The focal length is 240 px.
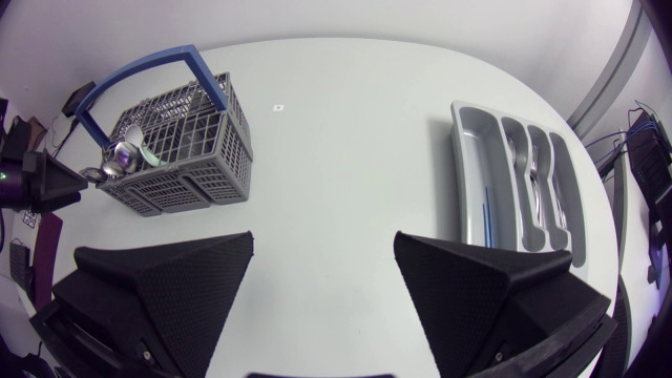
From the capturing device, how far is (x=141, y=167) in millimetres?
230

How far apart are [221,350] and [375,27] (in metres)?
0.719

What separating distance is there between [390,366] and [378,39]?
67.0cm

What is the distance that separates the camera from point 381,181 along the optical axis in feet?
1.091

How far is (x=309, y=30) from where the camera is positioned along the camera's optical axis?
53.9 cm

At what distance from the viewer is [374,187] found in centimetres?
32.9

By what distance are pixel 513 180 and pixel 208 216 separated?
0.446 m

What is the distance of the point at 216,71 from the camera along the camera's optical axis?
49.4cm

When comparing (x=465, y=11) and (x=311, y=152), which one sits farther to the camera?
(x=465, y=11)

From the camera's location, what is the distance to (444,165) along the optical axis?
34.0 cm

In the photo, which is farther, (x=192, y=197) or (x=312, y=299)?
(x=192, y=197)

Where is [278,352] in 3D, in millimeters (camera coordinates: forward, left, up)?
(228, 58, -212)

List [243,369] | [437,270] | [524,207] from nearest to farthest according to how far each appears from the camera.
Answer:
[437,270] < [243,369] < [524,207]

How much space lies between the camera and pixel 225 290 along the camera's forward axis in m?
0.076

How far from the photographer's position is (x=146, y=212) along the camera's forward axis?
309mm

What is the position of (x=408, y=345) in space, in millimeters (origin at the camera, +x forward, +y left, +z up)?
(223, -100, -204)

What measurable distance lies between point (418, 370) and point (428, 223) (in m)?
0.200

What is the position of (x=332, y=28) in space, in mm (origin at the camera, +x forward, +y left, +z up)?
(530, -15, 381)

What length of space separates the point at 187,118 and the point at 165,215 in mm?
178

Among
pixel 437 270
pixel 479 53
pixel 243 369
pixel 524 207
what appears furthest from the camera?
pixel 479 53

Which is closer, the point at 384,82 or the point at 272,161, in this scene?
the point at 272,161

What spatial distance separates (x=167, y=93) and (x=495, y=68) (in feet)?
2.411

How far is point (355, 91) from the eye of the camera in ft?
1.392
